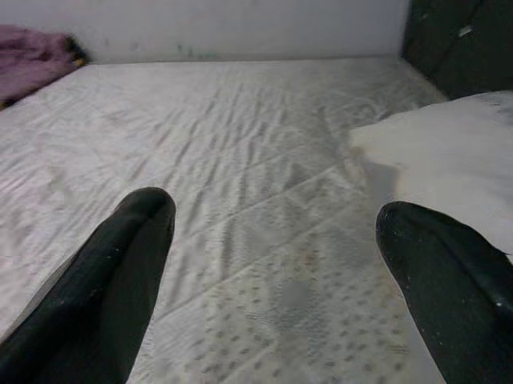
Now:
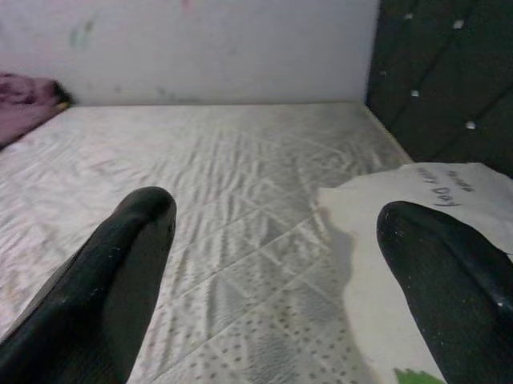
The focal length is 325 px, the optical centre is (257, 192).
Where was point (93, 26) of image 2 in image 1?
out of view
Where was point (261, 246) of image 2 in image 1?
[285, 189]
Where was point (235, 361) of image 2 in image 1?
[253, 303]
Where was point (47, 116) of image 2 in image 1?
[63, 71]
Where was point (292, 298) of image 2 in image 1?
[320, 242]
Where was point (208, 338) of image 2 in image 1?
[222, 278]
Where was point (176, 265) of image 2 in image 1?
[190, 205]
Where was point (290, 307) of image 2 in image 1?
[318, 251]
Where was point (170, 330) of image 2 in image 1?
[180, 270]
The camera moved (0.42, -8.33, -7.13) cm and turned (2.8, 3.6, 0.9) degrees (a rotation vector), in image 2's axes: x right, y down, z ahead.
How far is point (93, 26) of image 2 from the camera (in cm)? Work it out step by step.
Match in image 1: out of view, so can't triangulate
Depth ≈ 123.6 cm
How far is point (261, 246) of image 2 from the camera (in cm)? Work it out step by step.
Match in image 1: (285, 189)
Lens distortion: small
Corrected for the turn = (285, 189) rotated by (-2.8, -3.6, -0.9) degrees = (265, 205)
Parallax in y = 205 - 246 = -41 px
Pixels from centre = 205 - 192 = 13 px
Depth = (focal length * move down - pixels from centre * move ahead) / parallax = (325 * (-8.33) - 13 * (-7.13)) / (-41) = (-2707.25 - (-92.69)) / (-41) = -2614.56 / (-41) = 63.8 cm
